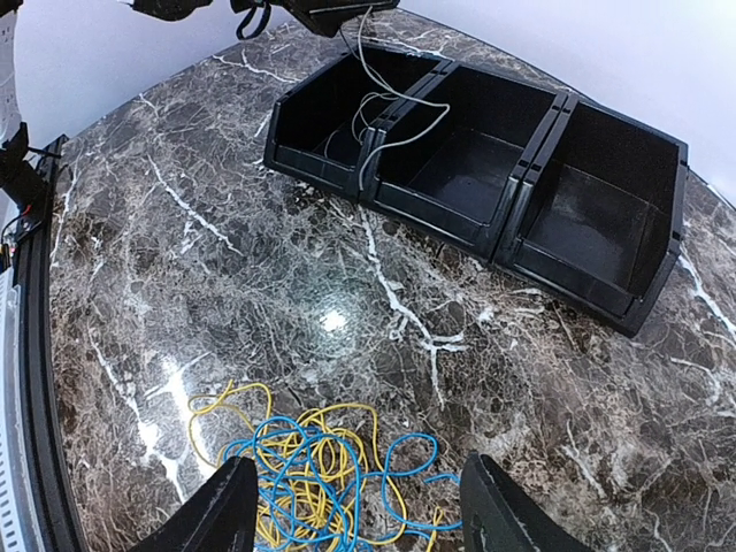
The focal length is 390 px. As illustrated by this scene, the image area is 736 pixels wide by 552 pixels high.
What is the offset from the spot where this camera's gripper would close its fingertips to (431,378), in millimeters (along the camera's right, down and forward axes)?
(51, 19, 172)

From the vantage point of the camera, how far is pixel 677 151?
24.5 centimetres

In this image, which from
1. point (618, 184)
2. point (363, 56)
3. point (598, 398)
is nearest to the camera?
point (598, 398)

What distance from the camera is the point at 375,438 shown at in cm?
24.8

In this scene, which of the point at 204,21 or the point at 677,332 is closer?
the point at 677,332

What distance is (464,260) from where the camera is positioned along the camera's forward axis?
0.314m

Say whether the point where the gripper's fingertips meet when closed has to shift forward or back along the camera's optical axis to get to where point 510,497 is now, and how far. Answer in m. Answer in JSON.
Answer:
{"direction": "back", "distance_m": 0.023}

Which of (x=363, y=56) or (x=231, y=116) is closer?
(x=363, y=56)

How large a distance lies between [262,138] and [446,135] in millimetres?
219

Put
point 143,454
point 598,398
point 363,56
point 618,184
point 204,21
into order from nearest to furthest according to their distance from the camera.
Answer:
point 598,398, point 143,454, point 618,184, point 363,56, point 204,21

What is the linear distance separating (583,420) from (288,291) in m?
0.249

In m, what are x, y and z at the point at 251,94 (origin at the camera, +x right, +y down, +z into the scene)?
(-0.155, -0.266, 0.522)

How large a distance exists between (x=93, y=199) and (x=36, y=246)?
0.374 ft

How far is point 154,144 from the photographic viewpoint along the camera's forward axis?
1.641 feet

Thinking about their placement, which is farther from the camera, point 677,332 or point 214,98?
point 214,98

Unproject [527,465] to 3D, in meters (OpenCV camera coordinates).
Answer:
(0.111, 0.123, 0.221)

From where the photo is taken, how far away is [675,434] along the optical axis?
20.5 centimetres

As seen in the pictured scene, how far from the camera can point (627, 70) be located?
365 mm

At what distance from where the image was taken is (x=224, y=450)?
25.6 centimetres

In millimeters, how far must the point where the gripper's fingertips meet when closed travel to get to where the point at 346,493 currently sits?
160

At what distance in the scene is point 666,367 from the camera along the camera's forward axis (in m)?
0.232

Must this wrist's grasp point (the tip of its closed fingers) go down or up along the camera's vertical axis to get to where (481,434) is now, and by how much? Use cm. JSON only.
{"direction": "down", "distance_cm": 5.2}

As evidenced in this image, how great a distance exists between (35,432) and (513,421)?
42.9 cm

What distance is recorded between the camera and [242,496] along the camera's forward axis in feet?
0.276

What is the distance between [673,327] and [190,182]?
513 mm

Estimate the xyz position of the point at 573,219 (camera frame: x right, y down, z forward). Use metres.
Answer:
(0.193, -0.052, 0.315)

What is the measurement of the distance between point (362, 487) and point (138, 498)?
0.581ft
